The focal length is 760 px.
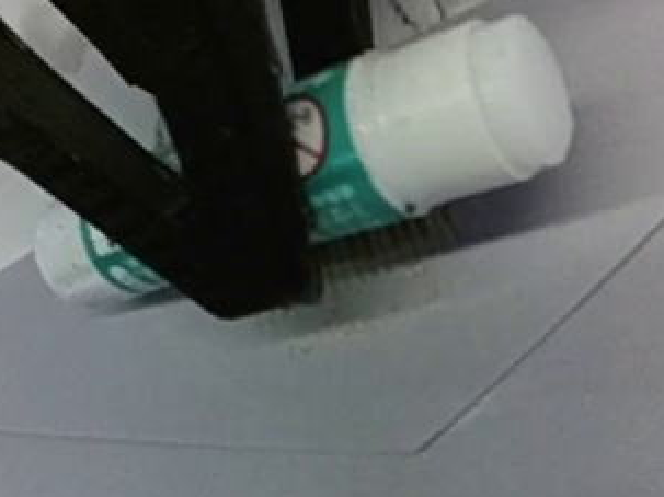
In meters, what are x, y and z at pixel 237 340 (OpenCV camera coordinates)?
(-0.014, 0.014, 0.115)

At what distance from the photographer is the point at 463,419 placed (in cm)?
10.0

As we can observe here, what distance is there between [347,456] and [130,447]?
3.8 centimetres

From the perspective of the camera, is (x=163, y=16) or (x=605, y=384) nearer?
(x=163, y=16)

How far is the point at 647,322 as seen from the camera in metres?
0.093

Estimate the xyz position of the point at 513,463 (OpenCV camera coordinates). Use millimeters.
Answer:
(24, 28, 96)

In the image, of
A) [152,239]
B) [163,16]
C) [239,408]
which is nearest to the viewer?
[163,16]

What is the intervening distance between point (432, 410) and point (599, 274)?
0.096 ft

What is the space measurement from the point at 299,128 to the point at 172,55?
0.018 m

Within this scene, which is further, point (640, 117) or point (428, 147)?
point (640, 117)

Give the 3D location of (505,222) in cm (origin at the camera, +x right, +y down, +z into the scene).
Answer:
(2.4, -0.4, 10.4)

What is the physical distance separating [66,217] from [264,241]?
41 mm

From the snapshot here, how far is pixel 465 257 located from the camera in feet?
0.344

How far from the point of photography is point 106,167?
0.083 m

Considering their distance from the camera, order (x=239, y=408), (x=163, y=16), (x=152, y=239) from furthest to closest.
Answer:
(x=239, y=408), (x=152, y=239), (x=163, y=16)

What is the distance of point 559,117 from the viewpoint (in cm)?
7.7

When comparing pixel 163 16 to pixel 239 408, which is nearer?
pixel 163 16

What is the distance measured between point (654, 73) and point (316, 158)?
0.054 metres

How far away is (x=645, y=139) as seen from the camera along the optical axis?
99 mm

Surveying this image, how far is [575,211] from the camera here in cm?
10.0

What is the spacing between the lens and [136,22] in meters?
0.066

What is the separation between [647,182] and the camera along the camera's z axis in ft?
0.319
